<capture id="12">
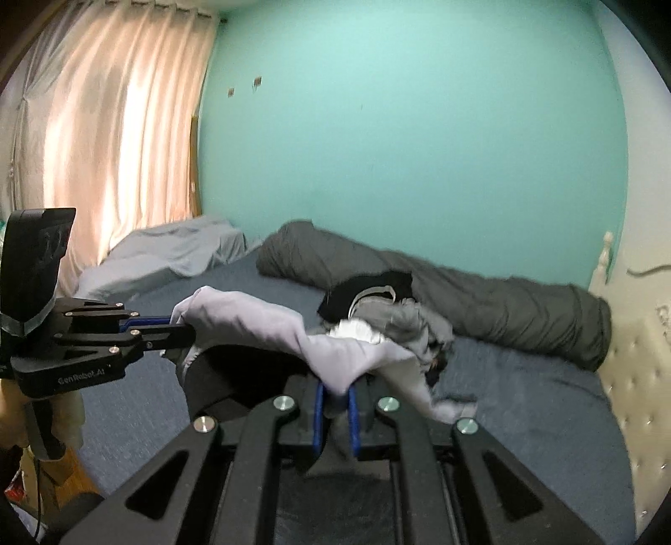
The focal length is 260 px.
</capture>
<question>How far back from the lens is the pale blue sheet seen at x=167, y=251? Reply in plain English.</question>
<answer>120 cm.</answer>
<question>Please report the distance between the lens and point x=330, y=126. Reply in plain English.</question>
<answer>Depth: 123 cm.</answer>
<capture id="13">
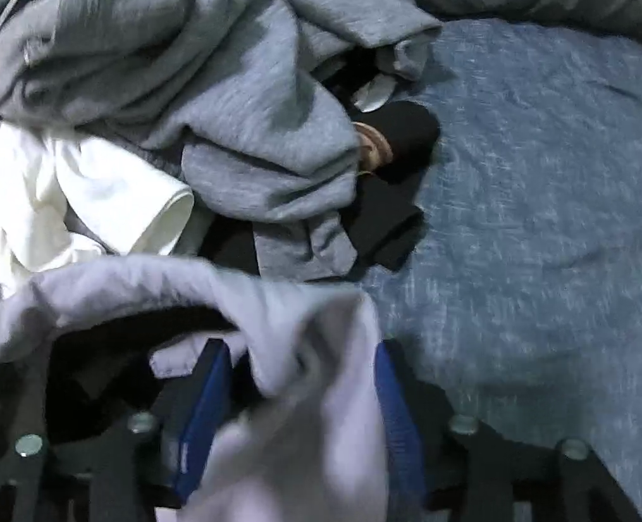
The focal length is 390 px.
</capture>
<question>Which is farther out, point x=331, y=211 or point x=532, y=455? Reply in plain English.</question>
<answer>The more distant is point x=331, y=211.</answer>
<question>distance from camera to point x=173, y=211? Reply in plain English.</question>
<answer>About 19 cm from the camera.</answer>
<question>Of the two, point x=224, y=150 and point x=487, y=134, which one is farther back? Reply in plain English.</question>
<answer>Point x=487, y=134 is deeper.</answer>
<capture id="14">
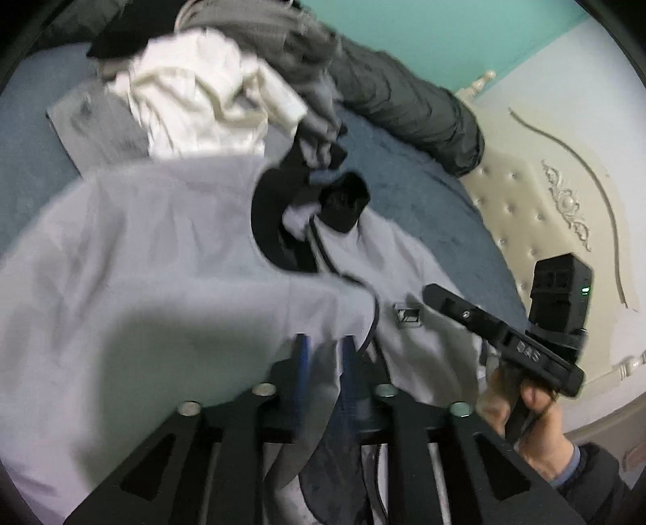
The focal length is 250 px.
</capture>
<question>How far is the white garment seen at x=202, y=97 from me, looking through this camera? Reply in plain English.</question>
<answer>It's about 17 cm away.</answer>
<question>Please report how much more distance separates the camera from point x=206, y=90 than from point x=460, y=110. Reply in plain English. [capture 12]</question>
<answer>61 cm farther.</answer>
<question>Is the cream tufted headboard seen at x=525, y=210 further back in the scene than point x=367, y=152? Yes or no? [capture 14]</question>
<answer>Yes</answer>
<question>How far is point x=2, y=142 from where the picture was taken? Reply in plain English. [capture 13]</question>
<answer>About 20 cm.</answer>
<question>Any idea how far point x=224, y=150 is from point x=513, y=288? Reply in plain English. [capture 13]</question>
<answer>~18 cm</answer>
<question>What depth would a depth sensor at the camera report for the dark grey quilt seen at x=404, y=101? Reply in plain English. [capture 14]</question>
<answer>62 cm, roughly.</answer>
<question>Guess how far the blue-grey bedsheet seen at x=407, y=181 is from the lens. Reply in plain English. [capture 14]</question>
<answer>I'd estimate 57 cm.</answer>
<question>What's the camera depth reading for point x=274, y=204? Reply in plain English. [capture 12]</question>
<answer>Depth: 155 cm.</answer>
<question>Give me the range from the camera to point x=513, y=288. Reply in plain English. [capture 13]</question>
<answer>Roughly 21 cm.</answer>
